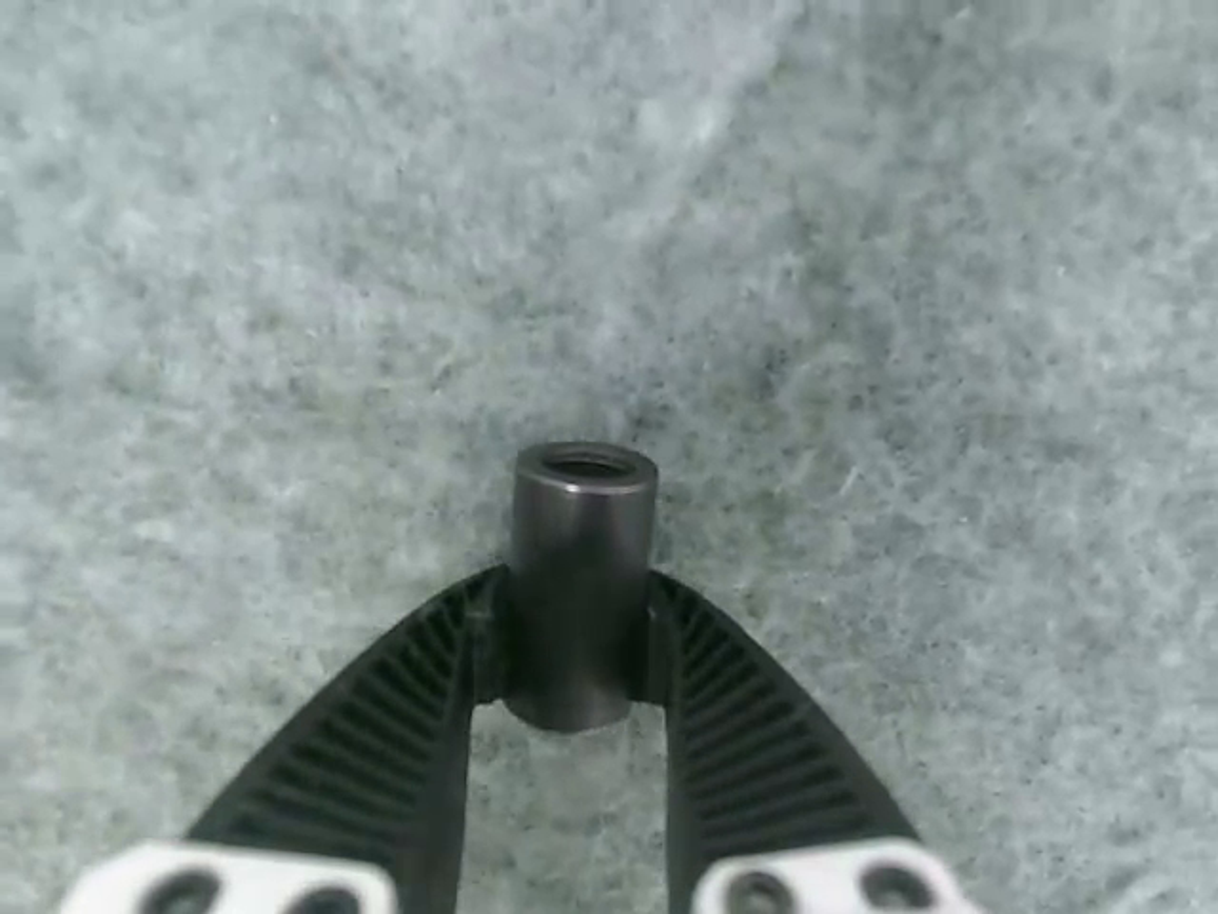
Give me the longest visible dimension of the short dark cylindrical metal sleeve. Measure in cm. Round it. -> 4
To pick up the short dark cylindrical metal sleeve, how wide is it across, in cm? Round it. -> 2
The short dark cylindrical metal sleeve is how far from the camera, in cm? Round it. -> 11
